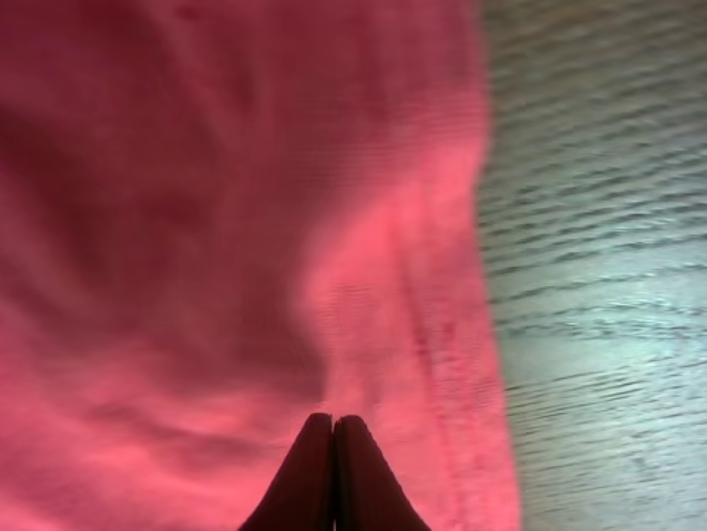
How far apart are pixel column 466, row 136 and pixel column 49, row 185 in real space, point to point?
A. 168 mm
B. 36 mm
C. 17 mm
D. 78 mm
D.
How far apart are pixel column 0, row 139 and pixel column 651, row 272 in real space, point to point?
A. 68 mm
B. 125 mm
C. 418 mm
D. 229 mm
B.
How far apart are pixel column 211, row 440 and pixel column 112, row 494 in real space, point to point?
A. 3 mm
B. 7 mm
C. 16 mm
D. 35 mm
D.
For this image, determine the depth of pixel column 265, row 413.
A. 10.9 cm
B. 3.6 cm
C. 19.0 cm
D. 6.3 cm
A.
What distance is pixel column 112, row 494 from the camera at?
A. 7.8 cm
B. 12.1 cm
B.
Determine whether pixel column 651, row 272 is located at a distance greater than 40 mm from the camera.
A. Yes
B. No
A.
